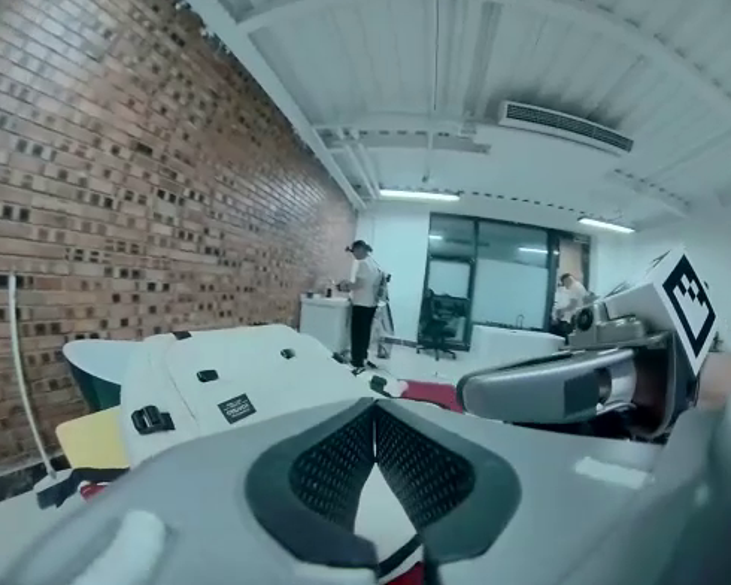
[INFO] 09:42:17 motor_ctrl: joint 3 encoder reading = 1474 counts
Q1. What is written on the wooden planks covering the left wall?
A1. The left wall is brick, not wooden planks.

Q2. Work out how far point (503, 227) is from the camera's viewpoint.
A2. 3.814 meters

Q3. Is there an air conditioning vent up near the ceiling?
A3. Yes, there is.

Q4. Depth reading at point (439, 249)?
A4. 4.008 meters

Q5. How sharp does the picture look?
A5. It is rather soft and hazy, with little fine detail on the people in the background.

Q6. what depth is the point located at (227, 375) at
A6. 0.282 meters

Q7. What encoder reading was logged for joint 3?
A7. 1474 counts

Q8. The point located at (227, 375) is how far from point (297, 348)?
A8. 0.156 meters

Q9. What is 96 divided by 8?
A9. 12

